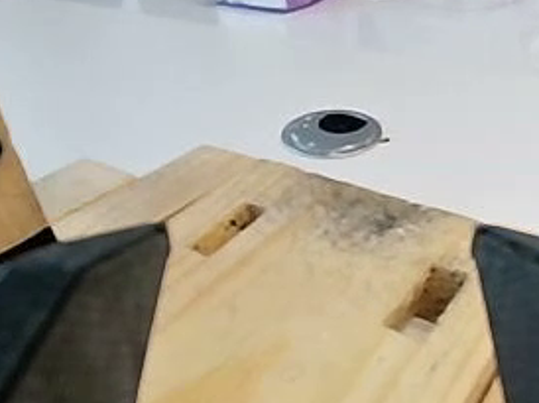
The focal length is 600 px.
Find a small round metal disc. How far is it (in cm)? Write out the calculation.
Location: (331, 132)
Opposite edges: (282, 133), (380, 133)
Apparent size = 380 - 282 = 98 px
Actual size ≈ 5.7 cm
Distance from the camera = focal length · actual size / apparent size = 600 · 5.7 / 98 = 34.9 cm
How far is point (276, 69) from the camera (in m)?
0.447
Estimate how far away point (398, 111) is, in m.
0.372
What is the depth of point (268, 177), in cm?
26.2
